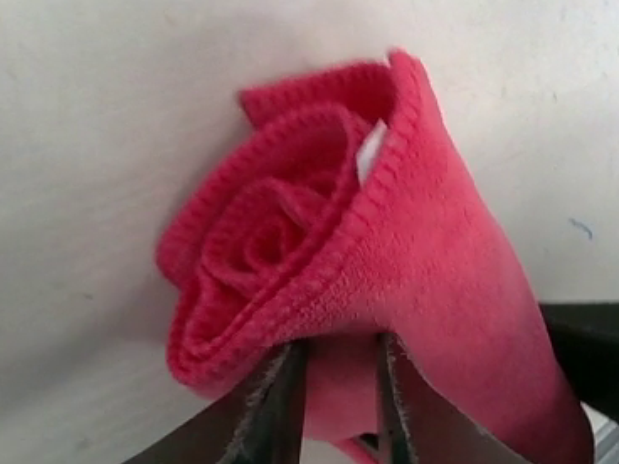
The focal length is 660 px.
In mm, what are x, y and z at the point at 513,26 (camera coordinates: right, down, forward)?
(72, -73, 225)

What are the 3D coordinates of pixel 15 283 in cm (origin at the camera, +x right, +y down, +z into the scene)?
(-6.6, 1.2, 15.5)

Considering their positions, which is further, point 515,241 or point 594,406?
point 515,241

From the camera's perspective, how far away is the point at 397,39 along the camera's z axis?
198mm

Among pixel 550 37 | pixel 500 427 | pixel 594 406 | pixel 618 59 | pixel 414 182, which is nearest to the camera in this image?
pixel 414 182

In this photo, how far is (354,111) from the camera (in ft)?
0.520

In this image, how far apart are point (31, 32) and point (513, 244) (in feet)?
0.614

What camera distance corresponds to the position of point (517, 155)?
0.805 ft

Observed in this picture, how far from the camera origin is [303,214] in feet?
0.475

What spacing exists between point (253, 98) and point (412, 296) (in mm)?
67

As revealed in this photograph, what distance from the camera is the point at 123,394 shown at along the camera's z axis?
0.177m

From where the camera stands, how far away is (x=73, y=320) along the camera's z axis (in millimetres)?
164

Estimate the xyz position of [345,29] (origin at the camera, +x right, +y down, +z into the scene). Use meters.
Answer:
(0.011, -0.058, 0.186)

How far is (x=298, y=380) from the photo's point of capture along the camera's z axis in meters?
0.141

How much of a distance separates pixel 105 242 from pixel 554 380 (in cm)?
12.7

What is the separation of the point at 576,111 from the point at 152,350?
0.623 ft

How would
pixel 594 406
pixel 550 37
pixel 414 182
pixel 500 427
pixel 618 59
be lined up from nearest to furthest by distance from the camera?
1. pixel 414 182
2. pixel 500 427
3. pixel 594 406
4. pixel 550 37
5. pixel 618 59

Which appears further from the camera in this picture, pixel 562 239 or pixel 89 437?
pixel 562 239

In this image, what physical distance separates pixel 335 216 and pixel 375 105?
3.4cm

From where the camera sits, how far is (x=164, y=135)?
0.541 feet

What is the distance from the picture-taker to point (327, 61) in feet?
0.609

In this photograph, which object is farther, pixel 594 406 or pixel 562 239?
pixel 562 239

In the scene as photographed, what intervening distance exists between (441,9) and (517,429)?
12.9 centimetres
